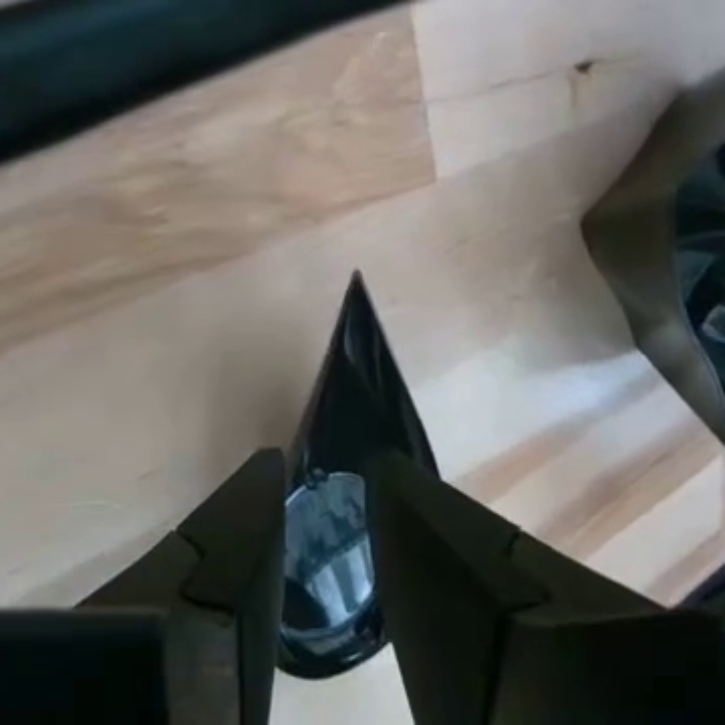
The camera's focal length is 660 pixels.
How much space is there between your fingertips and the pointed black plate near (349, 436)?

0.018 meters in a straight line.

